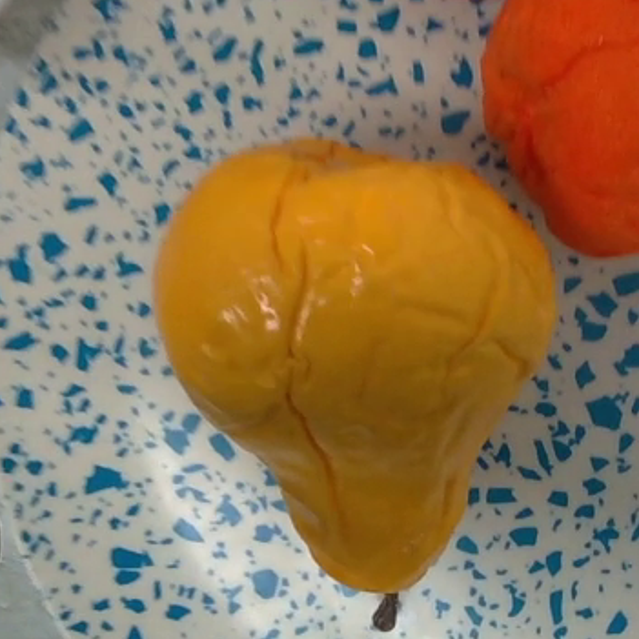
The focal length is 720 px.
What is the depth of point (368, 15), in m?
0.169
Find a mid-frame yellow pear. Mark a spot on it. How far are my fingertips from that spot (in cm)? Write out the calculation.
Where the fingertips would meet: pixel (326, 510), depth ≈ 9.5 cm
Mid-frame yellow pear: pixel (350, 341), depth ≈ 10.2 cm
Forward = object depth - fingertip depth = 10.2 - 9.5 = 0.7 cm
Right of the fingertips ≈ 0.4 cm
Down from the fingertips ≈ -2.2 cm
Total distance = √(forward² + right² + down²) = √(0.7² + 0.4² + (-2.2)²) = 2.3 cm
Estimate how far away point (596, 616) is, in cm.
15.3
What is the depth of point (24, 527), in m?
0.167
